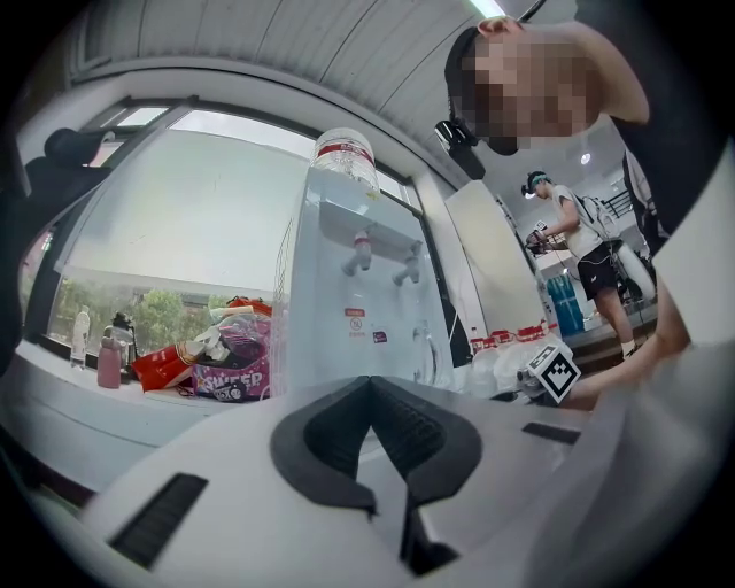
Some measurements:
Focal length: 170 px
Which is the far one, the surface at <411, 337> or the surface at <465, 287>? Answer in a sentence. Comparing the surface at <465, 287> and the surface at <411, 337>, the more distant object is the surface at <465, 287>.
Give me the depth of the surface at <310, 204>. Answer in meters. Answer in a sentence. The camera is separated from the surface at <310, 204> by 0.223 meters.
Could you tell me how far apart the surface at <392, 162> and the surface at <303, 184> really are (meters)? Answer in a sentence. The distance separating the surface at <392, 162> and the surface at <303, 184> is roughly 2.086 meters.
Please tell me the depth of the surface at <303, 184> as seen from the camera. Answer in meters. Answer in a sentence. From where the picture was taken, the surface at <303, 184> is about 0.244 meters away.
